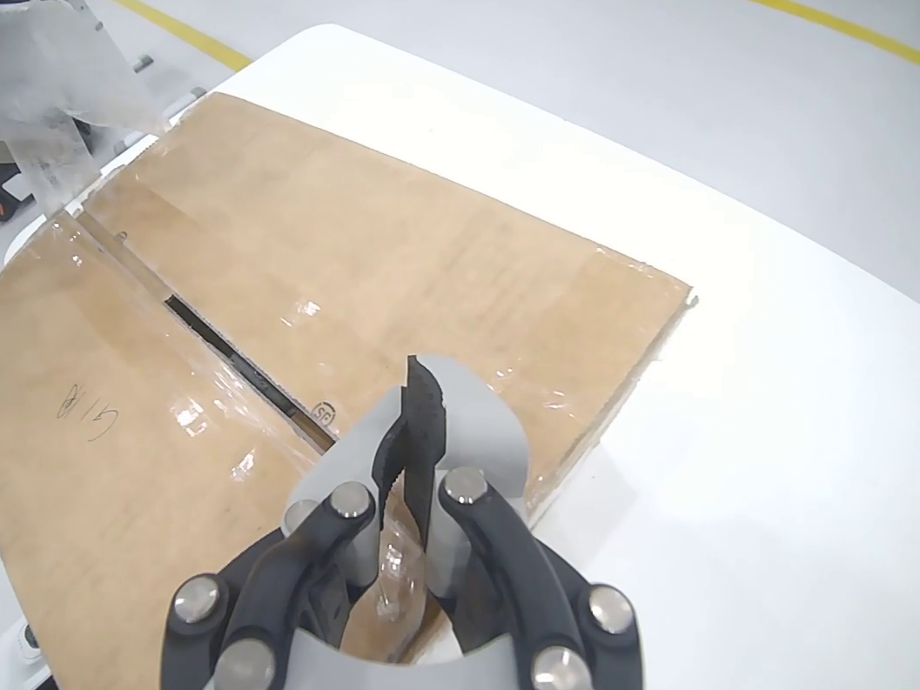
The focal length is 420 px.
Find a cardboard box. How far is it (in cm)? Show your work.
Pixel: (124, 461)
Edge pixels: (7, 570), (507, 206)
Span in the image = √((507 - 7)² + (570 - 206)²) = 618 px
True span ≈ 24.5 cm
Depth = focal length · true span / span in the image = 420 · 24.5 / 618 = 16.7 cm
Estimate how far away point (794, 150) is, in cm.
105.2
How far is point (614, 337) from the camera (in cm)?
13.5
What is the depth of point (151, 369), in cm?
17.5
